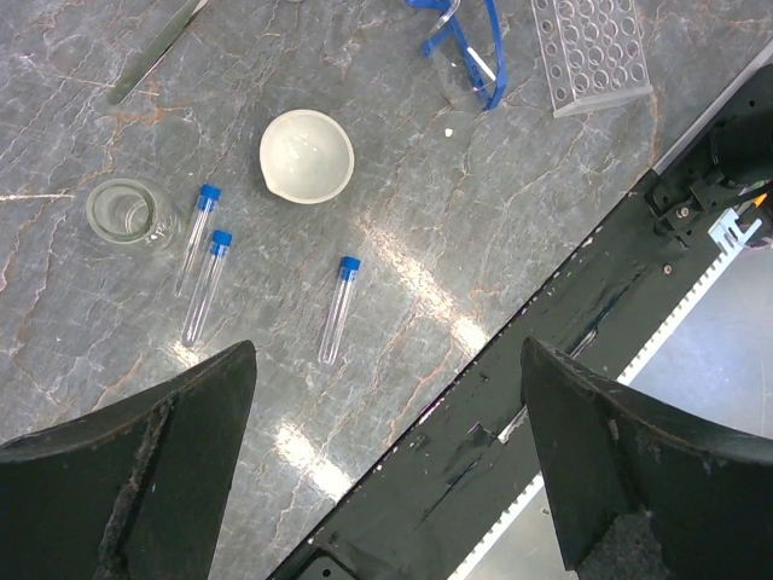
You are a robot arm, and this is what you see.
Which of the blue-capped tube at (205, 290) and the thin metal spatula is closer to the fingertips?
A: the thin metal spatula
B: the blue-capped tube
B
